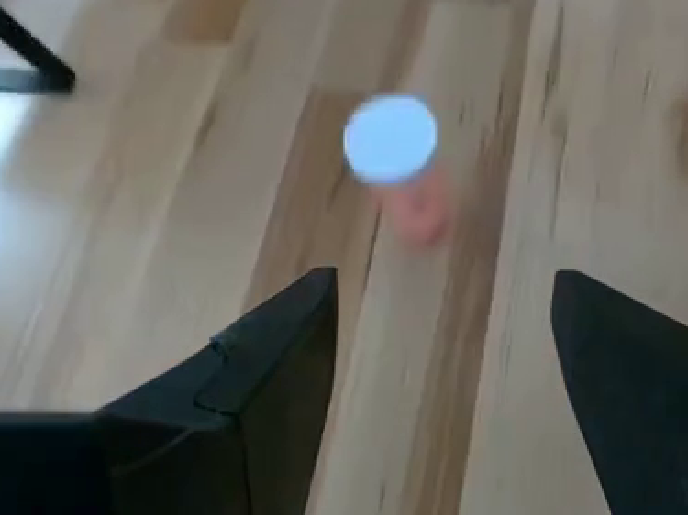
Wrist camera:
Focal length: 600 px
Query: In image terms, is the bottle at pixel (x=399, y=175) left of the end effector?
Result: Yes.
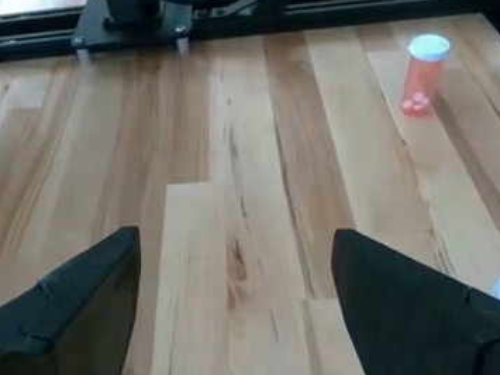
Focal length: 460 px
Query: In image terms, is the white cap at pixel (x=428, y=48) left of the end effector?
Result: No.
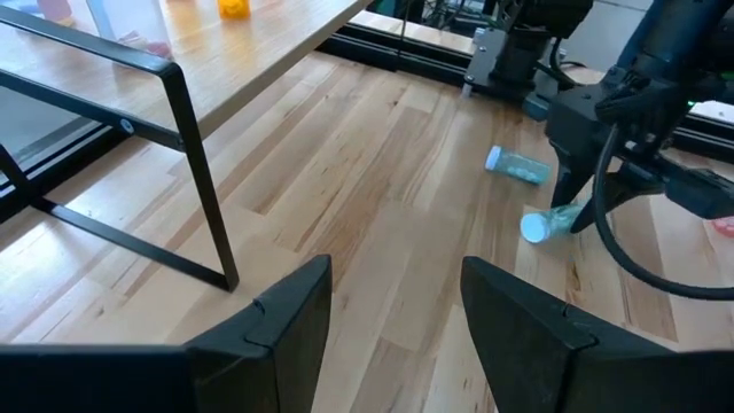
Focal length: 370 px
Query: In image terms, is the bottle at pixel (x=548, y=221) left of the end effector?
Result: No.
